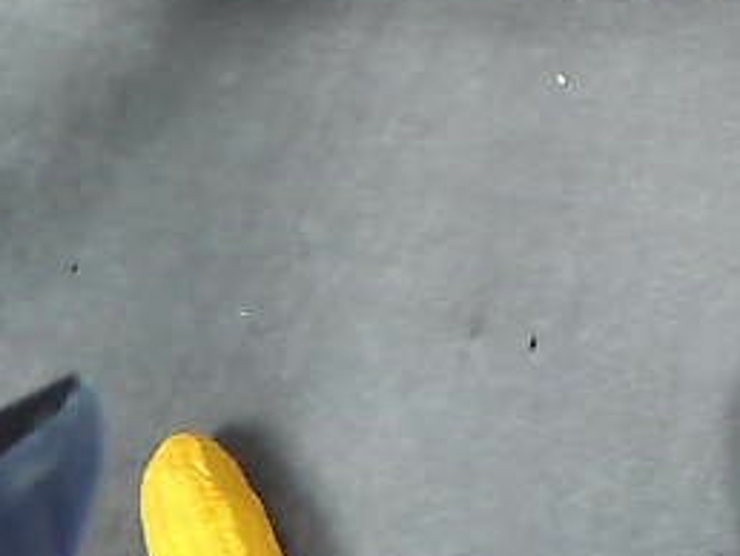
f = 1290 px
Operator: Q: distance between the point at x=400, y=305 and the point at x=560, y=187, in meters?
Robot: 0.078 meters
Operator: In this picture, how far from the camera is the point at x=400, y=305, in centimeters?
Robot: 50.9 centimeters
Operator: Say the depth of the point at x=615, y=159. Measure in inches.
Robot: 19.5 inches
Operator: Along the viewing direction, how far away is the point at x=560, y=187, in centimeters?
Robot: 50.0 centimeters
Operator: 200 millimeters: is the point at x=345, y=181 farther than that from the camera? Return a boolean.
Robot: True
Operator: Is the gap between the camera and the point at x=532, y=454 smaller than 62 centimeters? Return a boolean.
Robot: True
